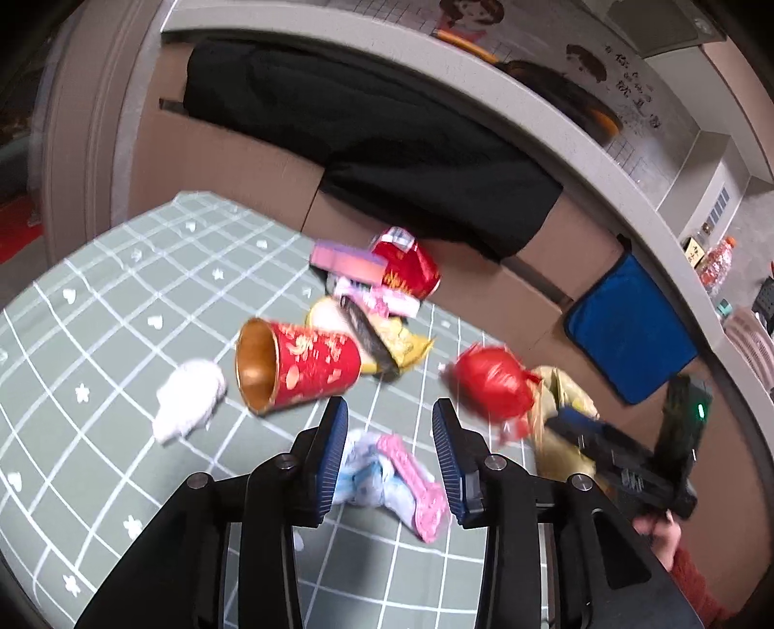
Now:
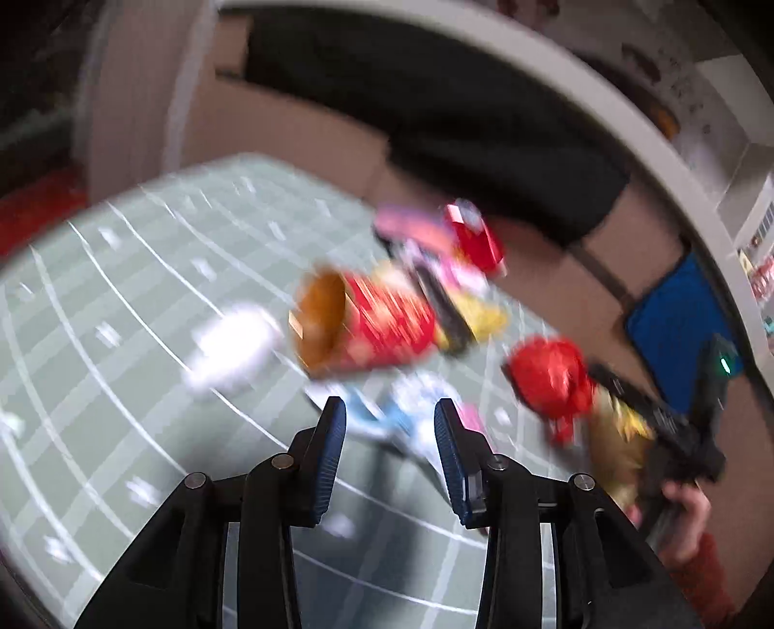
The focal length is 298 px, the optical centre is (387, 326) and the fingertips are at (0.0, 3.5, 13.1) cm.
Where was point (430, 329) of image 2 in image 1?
[361, 363]
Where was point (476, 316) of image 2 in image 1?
[403, 346]
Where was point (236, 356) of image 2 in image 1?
[190, 401]
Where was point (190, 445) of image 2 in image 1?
[160, 481]
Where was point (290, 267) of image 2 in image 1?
[235, 313]
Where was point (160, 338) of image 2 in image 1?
[122, 389]
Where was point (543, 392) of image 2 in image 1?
[493, 397]
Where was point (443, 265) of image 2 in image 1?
[375, 297]
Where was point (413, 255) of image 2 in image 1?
[345, 293]
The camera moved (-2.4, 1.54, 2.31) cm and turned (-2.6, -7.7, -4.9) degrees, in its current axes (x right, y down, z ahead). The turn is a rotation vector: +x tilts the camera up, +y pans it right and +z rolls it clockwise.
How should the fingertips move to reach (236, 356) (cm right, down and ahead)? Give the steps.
In image 1: (190, 401)
Lens distortion: too large to triangulate
Depth by eye ≈ 17.2 cm
Right of the camera ≈ -9.6 cm
Down from the camera ≈ 1.9 cm
Offset = (right, down, depth) − fingertips = (-9.6, 1.9, 17.2) − (0.0, 3.5, 13.1) = (-9.6, -1.6, 4.1) cm
Would the fingertips close on that exact spot? no
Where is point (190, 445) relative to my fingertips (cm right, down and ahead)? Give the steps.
In image 1: (160, 481)
Lens distortion: too large to triangulate
Depth by eye ≈ 12.3 cm
Right of the camera ≈ -10.4 cm
Down from the camera ≈ 6.3 cm
Offset = (right, down, depth) − fingertips = (-10.4, 6.3, 12.3) − (0.0, 3.5, 13.1) = (-10.4, 2.8, -0.8) cm
Would the fingertips close on that exact spot? no
